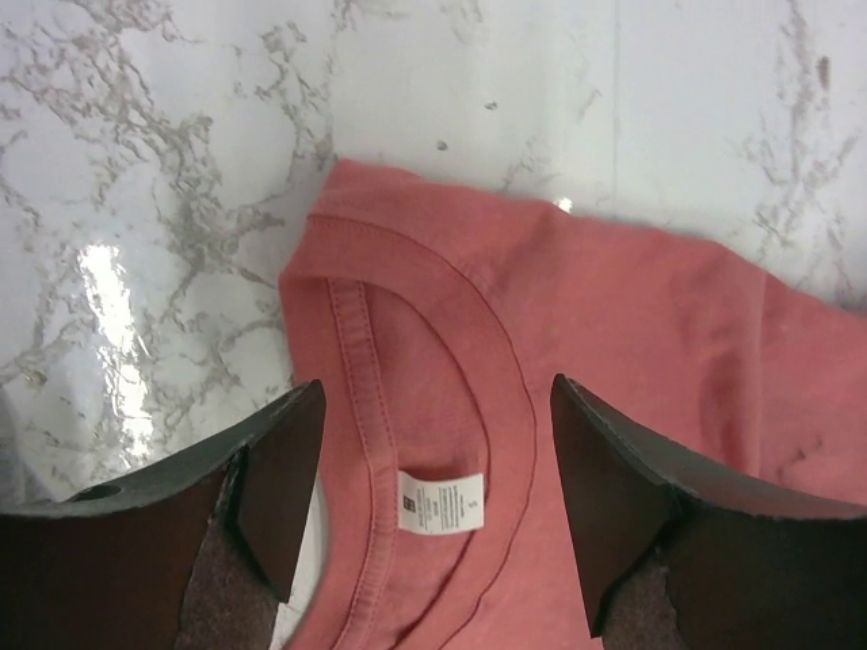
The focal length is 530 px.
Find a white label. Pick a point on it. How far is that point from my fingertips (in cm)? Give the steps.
Where the fingertips would meet: pixel (435, 394), depth ≈ 14.9 cm
White label: pixel (442, 504), depth ≈ 19.4 cm
Ahead = object depth - fingertip depth = 19.4 - 14.9 = 4.5 cm
Right of the fingertips ≈ 0.2 cm
Down from the fingertips ≈ 4.6 cm
Straight-line distance = √(ahead² + right² + down²) = √(4.5² + 0.2² + 4.6²) = 6.4 cm
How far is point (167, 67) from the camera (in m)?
0.146
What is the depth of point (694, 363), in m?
0.232
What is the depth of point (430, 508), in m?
0.195
